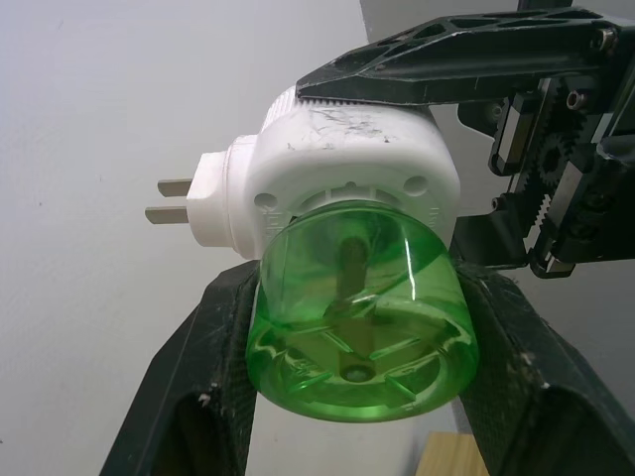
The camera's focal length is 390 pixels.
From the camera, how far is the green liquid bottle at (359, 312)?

63 mm

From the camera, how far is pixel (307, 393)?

72 mm

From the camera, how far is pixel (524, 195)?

122 mm

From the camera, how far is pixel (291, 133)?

86 mm

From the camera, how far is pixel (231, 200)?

91 mm

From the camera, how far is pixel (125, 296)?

211 mm

